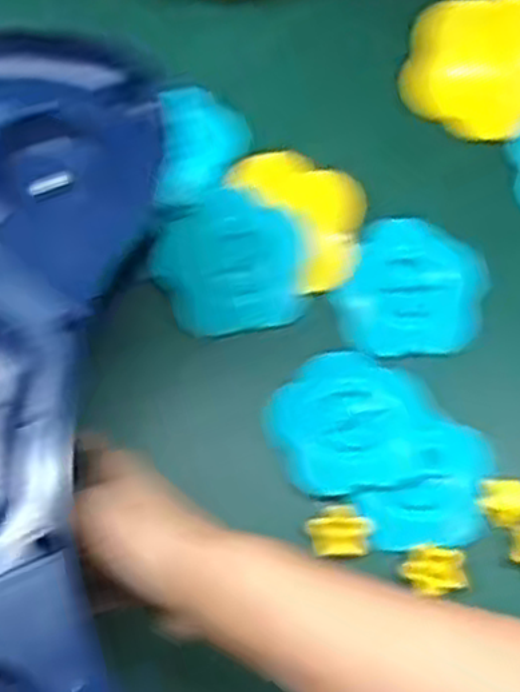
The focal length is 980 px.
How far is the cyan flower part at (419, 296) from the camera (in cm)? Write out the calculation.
Edges: (334, 290), (488, 290)
Actual size ≈ 8.6 cm
Apparent size = 488 - 334 = 154 px
Distance from the camera = focal length × actual size / apparent size = 980 × 8.6 / 154 = 54.7 cm
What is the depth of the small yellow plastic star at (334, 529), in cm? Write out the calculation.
Edges: (306, 532), (370, 532)
Actual size ≈ 3.4 cm
Apparent size = 370 - 306 = 64 px
Distance from the camera = focal length × actual size / apparent size = 980 × 3.4 / 64 = 52.1 cm
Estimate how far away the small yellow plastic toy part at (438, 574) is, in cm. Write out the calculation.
Edges: (399, 571), (466, 571)
Actual size ≈ 3.6 cm
Apparent size = 466 - 399 = 67 px
Distance from the camera = focal length × actual size / apparent size = 980 × 3.6 / 67 = 52.7 cm
